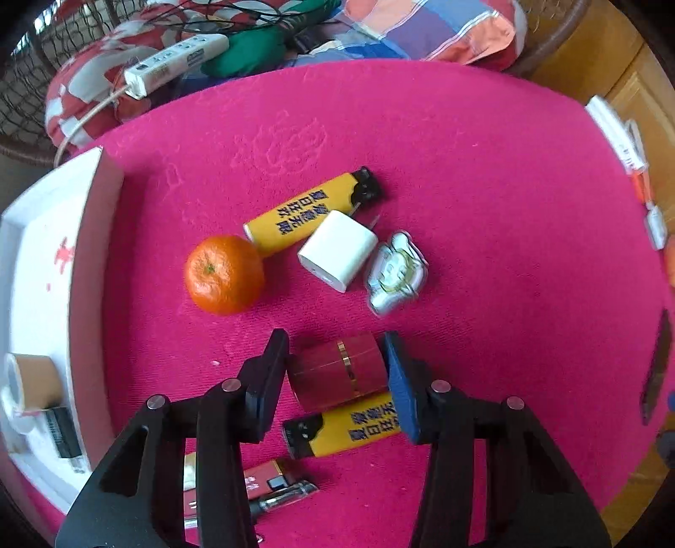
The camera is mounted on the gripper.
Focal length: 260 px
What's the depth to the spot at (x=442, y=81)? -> Depth: 18.5 cm.
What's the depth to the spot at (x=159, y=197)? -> Depth: 14.8 cm.
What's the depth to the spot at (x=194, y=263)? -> Depth: 11.0 cm.
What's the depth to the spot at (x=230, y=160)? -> Depth: 15.6 cm.
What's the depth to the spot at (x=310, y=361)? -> Depth: 10.5 cm.
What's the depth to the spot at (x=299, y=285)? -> Depth: 13.7 cm.
